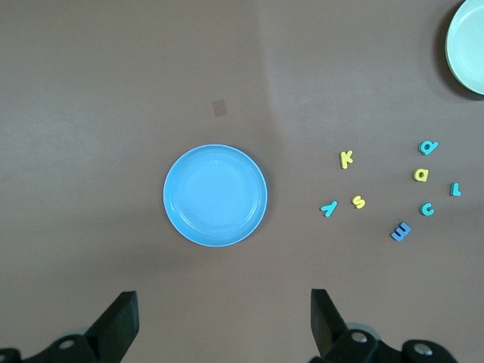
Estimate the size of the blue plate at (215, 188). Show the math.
Actual size ≈ 19.8 cm
Opposite edges: (163, 195), (267, 195)
Size in pixels = 267 − 163 = 104 px
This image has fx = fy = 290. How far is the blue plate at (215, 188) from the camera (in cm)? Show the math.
Depth = focal length × actual size ÷ size in pixels = 290 × 19.8 ÷ 104 = 55.2 cm
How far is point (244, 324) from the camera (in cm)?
61.6
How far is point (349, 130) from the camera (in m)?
0.572
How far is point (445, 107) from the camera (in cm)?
56.9
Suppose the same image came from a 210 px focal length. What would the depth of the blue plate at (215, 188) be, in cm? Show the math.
Depth = focal length × actual size ÷ size in pixels = 210 × 19.8 ÷ 104 = 40.0 cm
